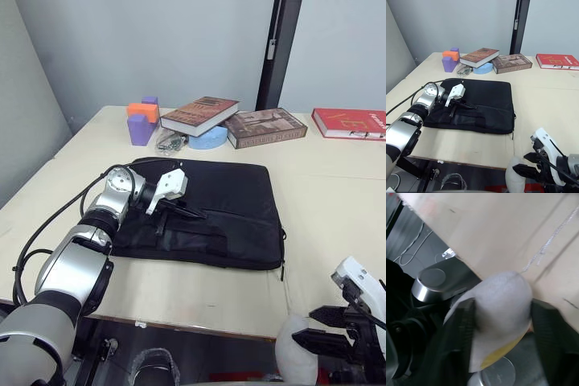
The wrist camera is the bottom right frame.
depth to pixel (573, 266): 106 millimeters
Euclidean the white plush toy seen at (498, 290)–pixel (435, 287): 265 millimeters
pixel (511, 257) / pixel (446, 291) distance: 231 millimeters
straight-line distance pixel (573, 266) to pixel (490, 309): 67 millimeters
the white plush toy seen at (498, 290) distance to camera: 89 millimeters
additional distance pixel (435, 287) beyond pixel (511, 257): 198 millimeters
pixel (446, 291) distance from lens: 339 millimeters
